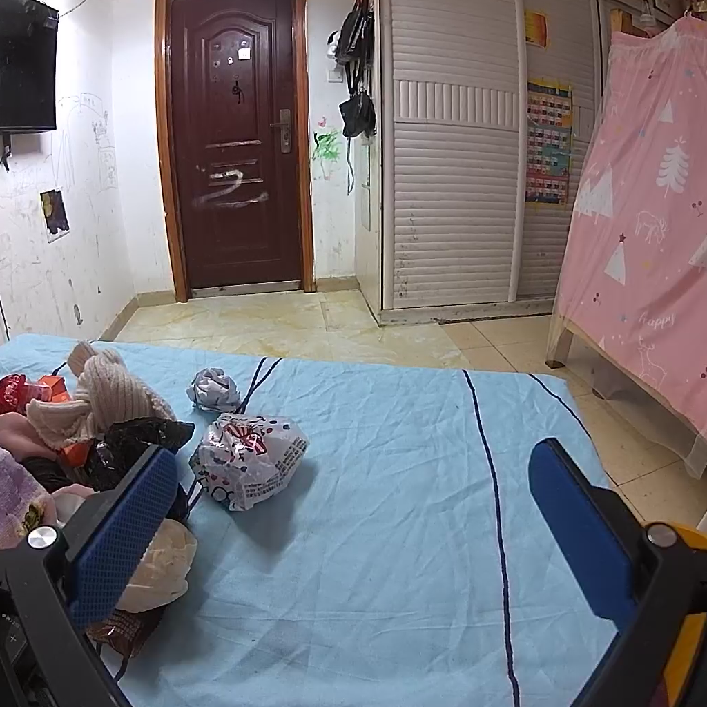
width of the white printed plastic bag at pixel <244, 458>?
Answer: 2.1in
